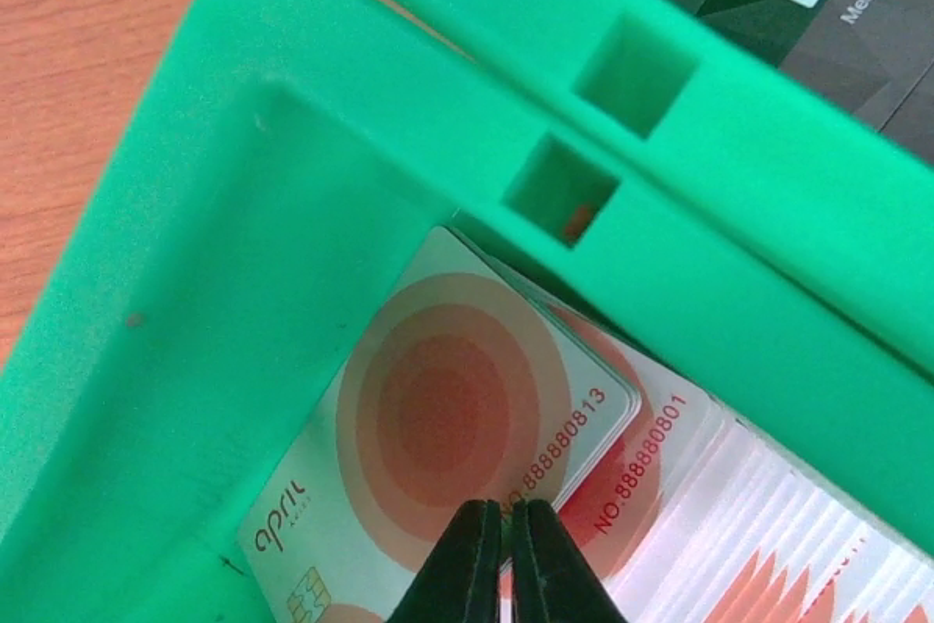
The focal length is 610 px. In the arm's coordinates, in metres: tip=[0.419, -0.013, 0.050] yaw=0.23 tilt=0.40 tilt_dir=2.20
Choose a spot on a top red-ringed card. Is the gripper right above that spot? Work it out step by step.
Top red-ringed card: at (452, 409)
Spot straight below the gripper: (503, 539)
Error right in the image ≈ -0.010 m
Error up in the image ≈ 0.018 m
Image right, in the arm's axes = (cos(yaw), sin(yaw)) = (cos(0.23), sin(0.23)) = (0.974, 0.228)
Image up, in the arm's axes = (-sin(yaw), cos(yaw)) = (-0.228, 0.974)
Move = error right × image right + error up × image up = -0.010 × (0.974, 0.228) + 0.018 × (-0.228, 0.974) = (-0.014, 0.015) m
Target = tip + move = (0.419, -0.013) + (-0.014, 0.015) = (0.405, 0.002) m
Length of the move = √((-0.014)² + 0.015²) = 0.021 m
Lined up (within 0.02 m)? 0.021 ≥ 0.02, so no
